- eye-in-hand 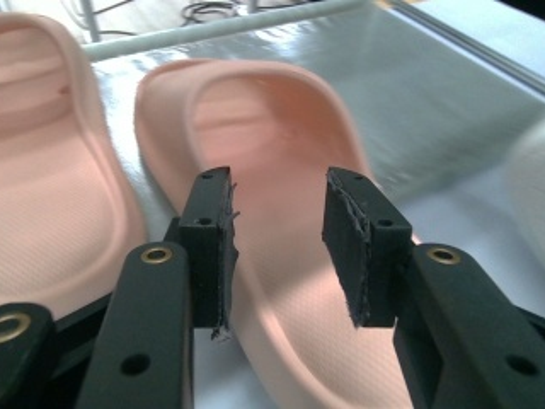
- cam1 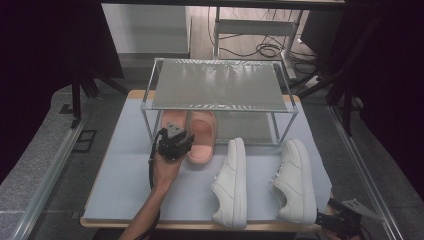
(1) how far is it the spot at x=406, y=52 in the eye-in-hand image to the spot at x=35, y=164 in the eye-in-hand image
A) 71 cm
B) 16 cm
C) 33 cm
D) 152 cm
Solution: C) 33 cm
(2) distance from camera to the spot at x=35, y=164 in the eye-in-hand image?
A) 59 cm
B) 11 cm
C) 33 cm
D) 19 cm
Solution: D) 19 cm
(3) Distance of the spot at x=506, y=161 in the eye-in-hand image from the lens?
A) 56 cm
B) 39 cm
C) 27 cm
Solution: C) 27 cm
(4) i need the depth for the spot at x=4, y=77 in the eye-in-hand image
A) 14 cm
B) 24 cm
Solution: B) 24 cm
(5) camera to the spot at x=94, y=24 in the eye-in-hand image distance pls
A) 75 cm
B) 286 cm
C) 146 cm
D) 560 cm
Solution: C) 146 cm
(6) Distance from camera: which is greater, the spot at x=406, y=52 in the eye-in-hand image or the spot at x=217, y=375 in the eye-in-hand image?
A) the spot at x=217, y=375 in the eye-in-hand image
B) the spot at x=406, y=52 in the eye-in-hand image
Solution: B) the spot at x=406, y=52 in the eye-in-hand image
